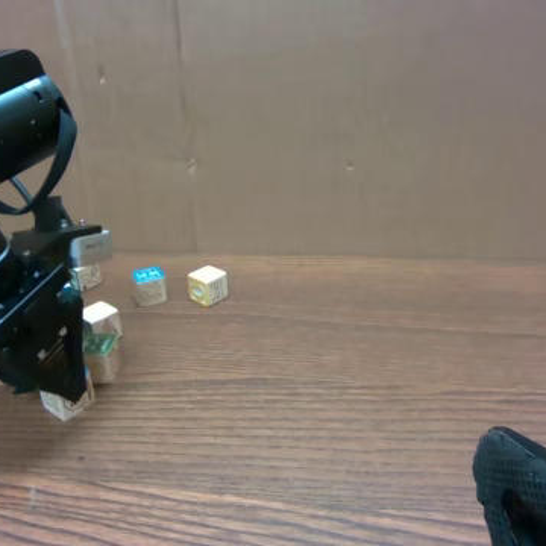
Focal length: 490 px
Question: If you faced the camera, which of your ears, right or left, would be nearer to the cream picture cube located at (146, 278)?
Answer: right

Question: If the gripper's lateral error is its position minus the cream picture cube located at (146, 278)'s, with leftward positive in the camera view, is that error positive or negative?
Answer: negative

